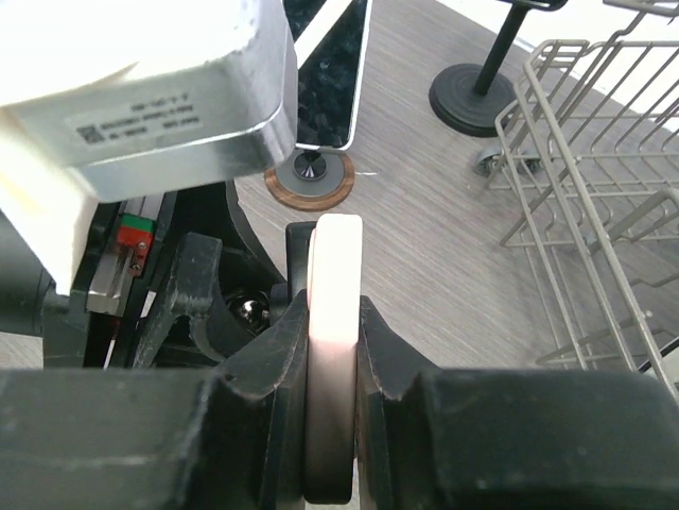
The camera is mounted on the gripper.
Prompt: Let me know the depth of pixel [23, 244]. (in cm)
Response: The camera is 10.6 centimetres from pixel [23, 244].

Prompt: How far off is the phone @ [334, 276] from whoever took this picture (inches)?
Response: Looks like 4.0 inches.

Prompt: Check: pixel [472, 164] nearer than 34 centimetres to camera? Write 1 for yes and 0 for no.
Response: 0

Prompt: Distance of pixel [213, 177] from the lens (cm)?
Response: It's roughly 7.4 centimetres from the lens.

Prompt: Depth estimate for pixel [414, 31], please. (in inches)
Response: Estimated at 22.2 inches.

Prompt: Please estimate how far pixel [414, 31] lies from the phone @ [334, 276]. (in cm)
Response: Looks like 56.4 centimetres.

